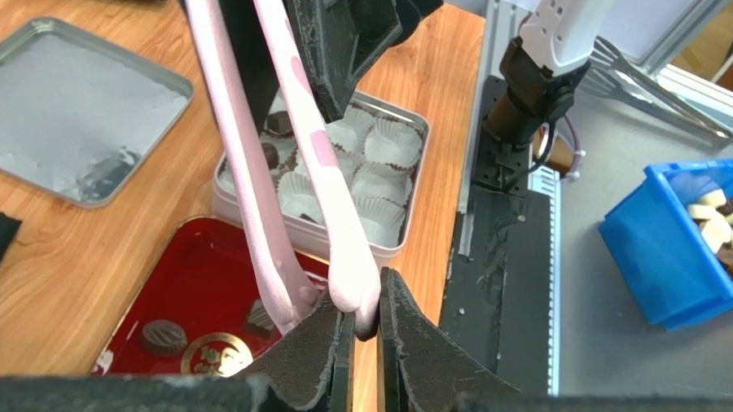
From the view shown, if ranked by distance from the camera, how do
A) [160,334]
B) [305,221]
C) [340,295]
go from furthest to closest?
[305,221]
[160,334]
[340,295]

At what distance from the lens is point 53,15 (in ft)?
1.90

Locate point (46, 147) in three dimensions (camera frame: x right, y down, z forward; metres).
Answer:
(-0.296, -0.054, 0.490)

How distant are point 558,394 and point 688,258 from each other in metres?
0.19

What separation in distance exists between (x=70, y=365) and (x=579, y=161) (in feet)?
2.01

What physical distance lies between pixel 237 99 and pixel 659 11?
85.0 cm

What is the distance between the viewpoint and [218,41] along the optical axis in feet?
0.47

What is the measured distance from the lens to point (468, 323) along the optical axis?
0.52 metres

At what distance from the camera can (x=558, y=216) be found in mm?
630

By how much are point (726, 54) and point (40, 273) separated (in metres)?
2.80

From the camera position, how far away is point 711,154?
0.80 meters

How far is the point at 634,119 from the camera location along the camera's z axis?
79.1cm

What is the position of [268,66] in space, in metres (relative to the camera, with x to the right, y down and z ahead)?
(-0.032, -0.045, 0.174)

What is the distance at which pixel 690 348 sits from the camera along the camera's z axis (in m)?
0.58

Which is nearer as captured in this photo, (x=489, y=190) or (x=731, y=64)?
(x=489, y=190)

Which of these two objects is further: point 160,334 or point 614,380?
point 614,380

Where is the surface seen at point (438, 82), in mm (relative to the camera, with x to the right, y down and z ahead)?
(96, -164, 709)

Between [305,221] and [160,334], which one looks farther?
[305,221]

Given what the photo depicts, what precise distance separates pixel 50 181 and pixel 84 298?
0.12m

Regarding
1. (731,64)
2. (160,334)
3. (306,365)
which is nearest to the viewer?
(306,365)

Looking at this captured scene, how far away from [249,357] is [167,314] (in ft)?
0.25

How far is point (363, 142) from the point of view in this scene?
22.42 inches

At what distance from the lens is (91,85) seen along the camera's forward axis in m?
0.54
